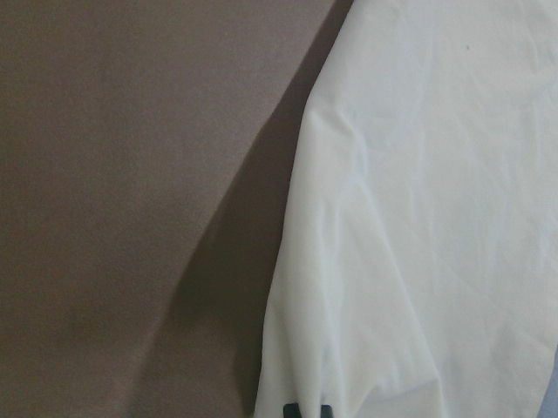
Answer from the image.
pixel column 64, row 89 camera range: 5.5 inches
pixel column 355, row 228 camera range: 8.2 inches
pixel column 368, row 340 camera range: 8.3 inches
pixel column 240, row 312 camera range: 7.0 inches
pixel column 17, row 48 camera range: 5.1 inches
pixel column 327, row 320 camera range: 6.8 inches
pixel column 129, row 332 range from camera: 5.9 inches
